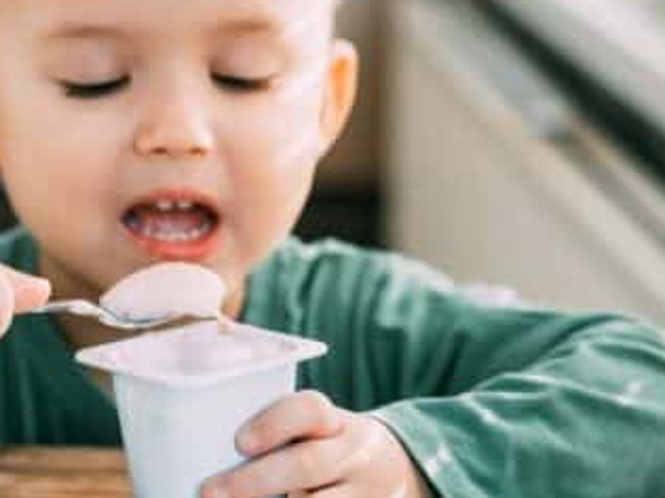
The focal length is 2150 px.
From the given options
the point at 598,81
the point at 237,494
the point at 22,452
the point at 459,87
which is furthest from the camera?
the point at 459,87

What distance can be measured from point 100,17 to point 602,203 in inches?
36.9

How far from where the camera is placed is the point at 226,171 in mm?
1032

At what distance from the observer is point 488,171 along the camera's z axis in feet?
7.94

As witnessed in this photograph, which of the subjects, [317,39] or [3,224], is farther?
[3,224]

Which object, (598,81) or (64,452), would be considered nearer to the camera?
(64,452)

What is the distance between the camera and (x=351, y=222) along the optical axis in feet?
13.0

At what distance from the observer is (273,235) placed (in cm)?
110

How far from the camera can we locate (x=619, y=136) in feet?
6.88

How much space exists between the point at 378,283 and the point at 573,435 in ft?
0.96

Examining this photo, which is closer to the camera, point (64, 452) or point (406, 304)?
point (64, 452)

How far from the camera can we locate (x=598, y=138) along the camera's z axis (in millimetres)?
2085

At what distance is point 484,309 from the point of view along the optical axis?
1.17m

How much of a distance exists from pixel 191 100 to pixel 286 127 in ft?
0.24

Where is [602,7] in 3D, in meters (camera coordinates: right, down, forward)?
(0.28, -0.25, 2.29)

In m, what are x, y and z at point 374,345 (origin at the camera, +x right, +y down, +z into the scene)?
(0.02, 0.05, 1.20)

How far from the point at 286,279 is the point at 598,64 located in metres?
0.98

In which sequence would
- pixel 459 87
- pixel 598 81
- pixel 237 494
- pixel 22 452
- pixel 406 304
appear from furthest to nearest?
pixel 459 87
pixel 598 81
pixel 406 304
pixel 22 452
pixel 237 494

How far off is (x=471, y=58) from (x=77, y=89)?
166 cm

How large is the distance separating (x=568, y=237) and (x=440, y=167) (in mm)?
834

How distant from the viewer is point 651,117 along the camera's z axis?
1.94m

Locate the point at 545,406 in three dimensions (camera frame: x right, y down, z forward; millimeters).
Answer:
(95, 70, 967)

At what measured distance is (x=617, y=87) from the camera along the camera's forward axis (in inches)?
81.9
